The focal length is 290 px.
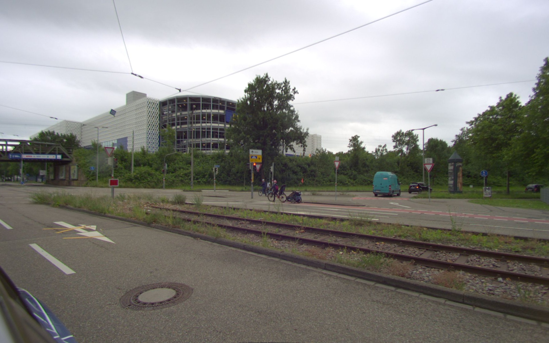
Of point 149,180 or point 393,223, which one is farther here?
point 149,180

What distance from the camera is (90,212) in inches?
490

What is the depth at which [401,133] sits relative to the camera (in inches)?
2697

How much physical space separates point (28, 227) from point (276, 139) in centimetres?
4774

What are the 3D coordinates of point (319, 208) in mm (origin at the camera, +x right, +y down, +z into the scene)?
(2956, 2203, 17024)

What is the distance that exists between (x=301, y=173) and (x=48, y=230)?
55124 mm

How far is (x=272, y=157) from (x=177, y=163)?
62.1 ft

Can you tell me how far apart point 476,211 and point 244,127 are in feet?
132

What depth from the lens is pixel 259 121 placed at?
196 ft

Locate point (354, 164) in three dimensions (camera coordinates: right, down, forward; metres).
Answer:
(19.66, -1.30, 66.31)

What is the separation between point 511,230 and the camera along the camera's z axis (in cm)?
924

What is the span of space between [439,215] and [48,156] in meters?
67.8

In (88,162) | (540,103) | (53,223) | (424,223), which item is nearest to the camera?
(53,223)

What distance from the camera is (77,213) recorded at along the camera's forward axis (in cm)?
1309

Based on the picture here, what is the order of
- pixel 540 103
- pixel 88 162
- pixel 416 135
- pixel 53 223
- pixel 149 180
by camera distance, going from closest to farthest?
pixel 53 223, pixel 540 103, pixel 149 180, pixel 88 162, pixel 416 135

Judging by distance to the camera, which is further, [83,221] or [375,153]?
[375,153]

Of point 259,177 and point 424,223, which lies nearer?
point 424,223

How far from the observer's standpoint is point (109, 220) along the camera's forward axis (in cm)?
1066

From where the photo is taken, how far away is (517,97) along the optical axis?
121ft

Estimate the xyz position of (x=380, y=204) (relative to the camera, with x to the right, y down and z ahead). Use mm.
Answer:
(8089, 2463, 21021)

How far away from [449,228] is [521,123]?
1194 inches

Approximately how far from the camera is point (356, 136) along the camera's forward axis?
6344 cm

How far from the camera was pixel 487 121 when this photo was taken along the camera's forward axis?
36.3 meters
